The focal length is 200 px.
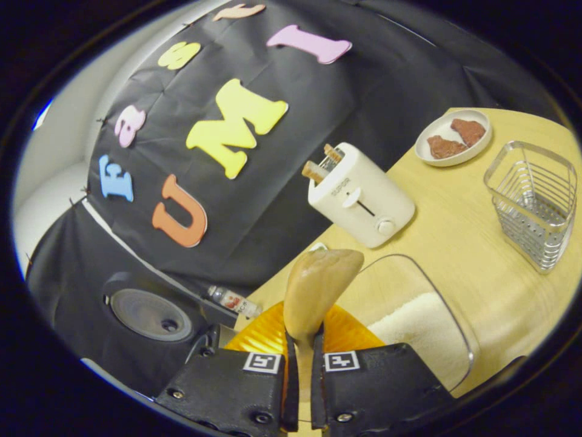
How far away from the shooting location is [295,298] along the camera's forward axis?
88mm

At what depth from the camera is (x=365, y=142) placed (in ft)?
1.785

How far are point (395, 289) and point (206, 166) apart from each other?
2.430ft

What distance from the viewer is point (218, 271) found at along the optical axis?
822mm

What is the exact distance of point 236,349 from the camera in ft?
0.236

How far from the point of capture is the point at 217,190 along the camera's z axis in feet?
2.310

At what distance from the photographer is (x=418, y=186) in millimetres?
346

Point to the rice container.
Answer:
(424, 315)

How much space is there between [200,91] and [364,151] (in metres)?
0.686

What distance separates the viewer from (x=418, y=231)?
27.7cm

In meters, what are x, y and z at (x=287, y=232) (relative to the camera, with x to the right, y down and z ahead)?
(-0.013, 0.060, 0.719)

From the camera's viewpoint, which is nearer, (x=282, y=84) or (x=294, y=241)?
(x=282, y=84)

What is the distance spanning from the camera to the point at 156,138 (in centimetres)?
65.2

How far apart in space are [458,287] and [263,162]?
64.8 cm

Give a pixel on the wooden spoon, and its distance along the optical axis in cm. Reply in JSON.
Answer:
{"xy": [316, 291], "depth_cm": 8.7}

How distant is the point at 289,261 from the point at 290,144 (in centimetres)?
50.4

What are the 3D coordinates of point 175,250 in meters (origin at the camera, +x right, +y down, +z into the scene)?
(-0.568, 0.176, 0.817)

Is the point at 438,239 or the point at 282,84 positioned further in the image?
the point at 282,84

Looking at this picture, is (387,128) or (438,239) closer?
(438,239)
